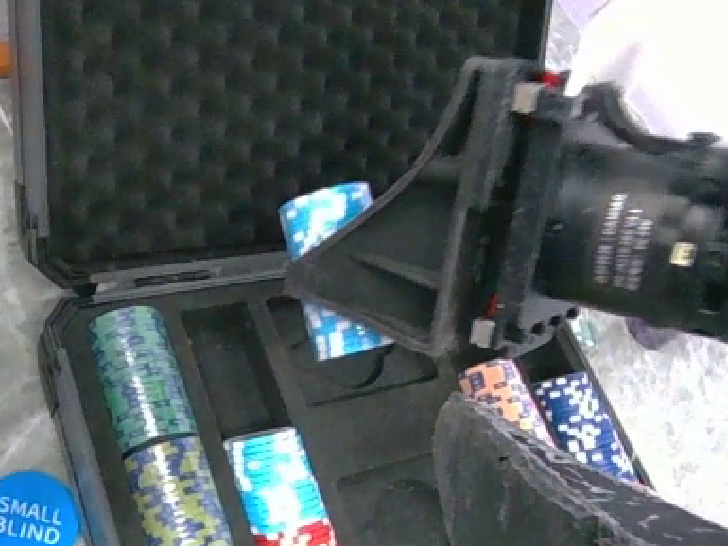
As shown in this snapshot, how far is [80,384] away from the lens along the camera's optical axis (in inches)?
14.78

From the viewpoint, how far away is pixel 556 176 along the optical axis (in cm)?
27.7

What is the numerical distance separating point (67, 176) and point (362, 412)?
19.9cm

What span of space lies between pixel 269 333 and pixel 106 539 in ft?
0.467

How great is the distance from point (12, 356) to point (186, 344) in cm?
9.7

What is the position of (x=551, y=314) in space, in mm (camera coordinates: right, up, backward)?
(67, -16, -311)

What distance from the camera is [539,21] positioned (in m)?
0.547

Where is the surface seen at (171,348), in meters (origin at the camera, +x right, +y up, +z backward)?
(-0.098, -0.038, -0.402)

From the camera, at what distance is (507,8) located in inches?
21.52

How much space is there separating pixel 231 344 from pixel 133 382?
0.085m

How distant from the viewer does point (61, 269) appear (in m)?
0.389

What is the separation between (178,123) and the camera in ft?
1.411

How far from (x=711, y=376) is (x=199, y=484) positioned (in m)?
0.477

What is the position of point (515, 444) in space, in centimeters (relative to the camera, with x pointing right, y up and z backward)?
(2.0, -2.3, -11.4)

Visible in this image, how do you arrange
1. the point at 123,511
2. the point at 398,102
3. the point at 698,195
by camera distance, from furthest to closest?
the point at 398,102, the point at 123,511, the point at 698,195

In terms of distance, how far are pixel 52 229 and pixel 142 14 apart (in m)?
0.118

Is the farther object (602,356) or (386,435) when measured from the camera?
(602,356)

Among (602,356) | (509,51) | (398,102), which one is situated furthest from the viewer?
(602,356)

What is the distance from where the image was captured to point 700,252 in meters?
0.264

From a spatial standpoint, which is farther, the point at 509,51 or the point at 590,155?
the point at 509,51

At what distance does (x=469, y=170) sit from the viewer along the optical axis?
0.276 metres

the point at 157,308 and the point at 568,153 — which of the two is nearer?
the point at 568,153

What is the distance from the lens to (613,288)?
0.925ft
